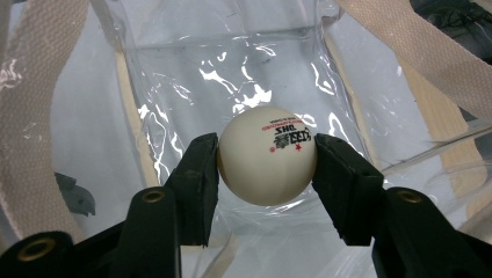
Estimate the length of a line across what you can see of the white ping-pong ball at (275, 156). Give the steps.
True span ≈ 3.5 cm
Endpoints: (217, 156), (316, 156)
Span in pixels = 316 − 217 = 99 px
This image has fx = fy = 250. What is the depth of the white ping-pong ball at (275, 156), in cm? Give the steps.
Depth = focal length × true span ÷ span in pixels = 250 × 3.5 ÷ 99 = 8.8 cm
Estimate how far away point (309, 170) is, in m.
0.087
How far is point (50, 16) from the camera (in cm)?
9.7
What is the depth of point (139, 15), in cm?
26.9
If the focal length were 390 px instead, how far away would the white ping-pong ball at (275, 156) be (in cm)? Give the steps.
Depth = focal length × true span ÷ span in pixels = 390 × 3.5 ÷ 99 = 13.8 cm
